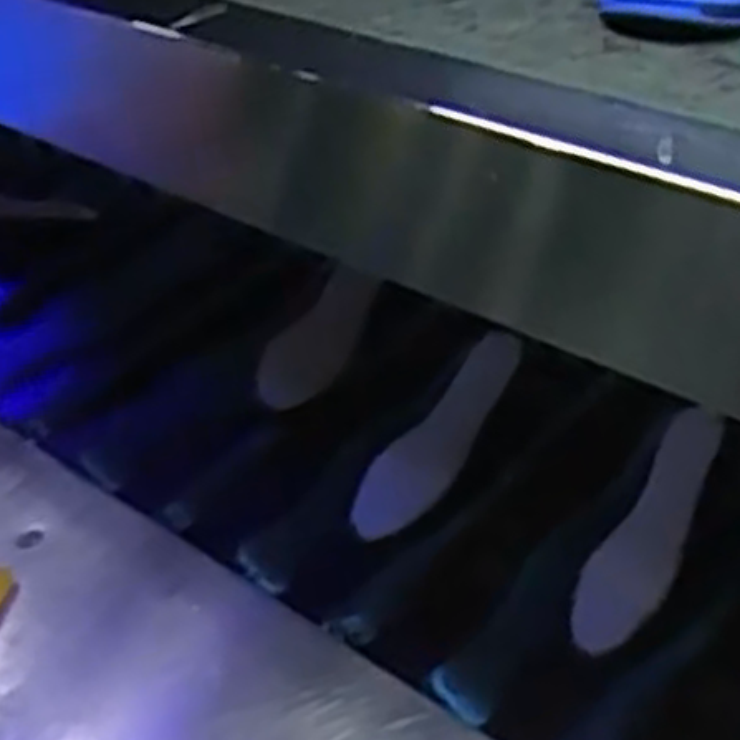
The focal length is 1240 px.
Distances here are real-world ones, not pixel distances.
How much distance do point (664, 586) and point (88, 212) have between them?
80.1cm

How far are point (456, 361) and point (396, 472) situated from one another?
0.115m

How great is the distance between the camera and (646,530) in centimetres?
86.4

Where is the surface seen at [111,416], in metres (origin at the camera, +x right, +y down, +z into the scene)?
(-0.245, 0.043, 1.204)

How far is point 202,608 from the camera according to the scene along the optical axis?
87.6 cm

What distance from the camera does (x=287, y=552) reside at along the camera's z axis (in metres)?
0.955

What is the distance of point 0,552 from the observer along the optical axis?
3.078ft

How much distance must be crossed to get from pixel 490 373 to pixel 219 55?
0.500 meters

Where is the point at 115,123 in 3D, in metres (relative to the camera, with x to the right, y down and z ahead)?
(-0.131, -0.128, 0.642)

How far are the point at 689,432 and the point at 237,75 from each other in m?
0.471

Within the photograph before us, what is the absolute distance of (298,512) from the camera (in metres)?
0.975

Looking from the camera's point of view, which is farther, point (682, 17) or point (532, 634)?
point (532, 634)

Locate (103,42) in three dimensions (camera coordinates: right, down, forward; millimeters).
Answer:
(-132, -163, 614)

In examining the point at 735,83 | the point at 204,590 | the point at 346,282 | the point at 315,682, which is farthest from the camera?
the point at 346,282

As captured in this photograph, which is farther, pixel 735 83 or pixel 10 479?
pixel 10 479

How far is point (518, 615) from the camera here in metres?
0.878

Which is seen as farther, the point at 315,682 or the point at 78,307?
the point at 78,307

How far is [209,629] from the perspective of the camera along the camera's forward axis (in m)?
0.863

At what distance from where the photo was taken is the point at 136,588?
0.897 metres

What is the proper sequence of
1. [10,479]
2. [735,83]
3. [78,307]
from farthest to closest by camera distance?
[78,307] → [10,479] → [735,83]

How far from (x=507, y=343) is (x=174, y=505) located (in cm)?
29.6

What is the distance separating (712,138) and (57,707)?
60.1 centimetres

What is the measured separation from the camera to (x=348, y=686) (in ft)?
2.597
